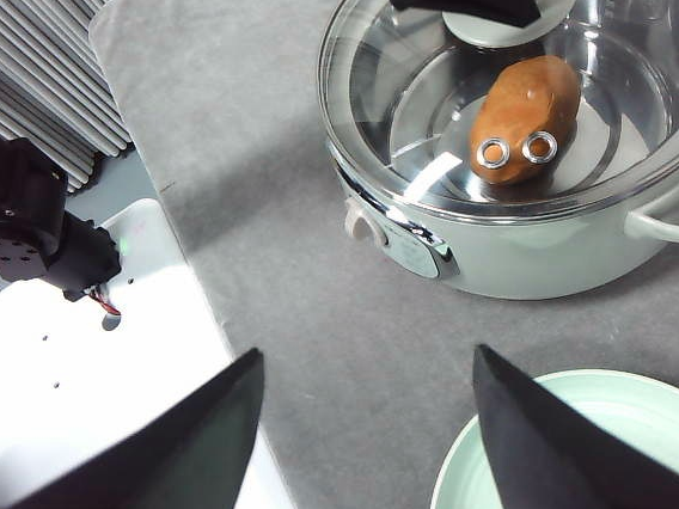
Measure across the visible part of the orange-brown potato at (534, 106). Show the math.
Real size ≈ 9.2 cm
Opposite edges: (487, 183), (564, 60)
Size in pixels = √((564 - 487)² + (183 - 60)²) = 145 px
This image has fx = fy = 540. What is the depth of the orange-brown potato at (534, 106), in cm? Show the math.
Depth = focal length · real size / size in pixels = 540 · 9.2 / 145 = 34.3 cm
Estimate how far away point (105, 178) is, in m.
1.650
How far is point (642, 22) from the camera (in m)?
0.353
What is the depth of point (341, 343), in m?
0.412
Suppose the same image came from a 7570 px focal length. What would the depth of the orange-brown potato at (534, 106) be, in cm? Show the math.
Depth = focal length · real size / size in pixels = 7570 · 9.2 / 145 = 480.3 cm
